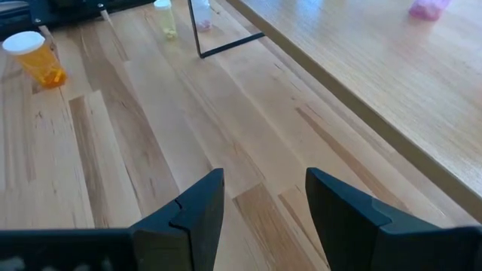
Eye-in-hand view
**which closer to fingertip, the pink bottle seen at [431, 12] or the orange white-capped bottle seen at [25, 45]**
the pink bottle

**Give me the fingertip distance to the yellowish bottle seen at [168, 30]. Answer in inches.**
about 15.7 in

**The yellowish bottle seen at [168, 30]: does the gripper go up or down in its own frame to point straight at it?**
up

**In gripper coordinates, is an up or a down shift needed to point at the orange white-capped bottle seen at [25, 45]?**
up

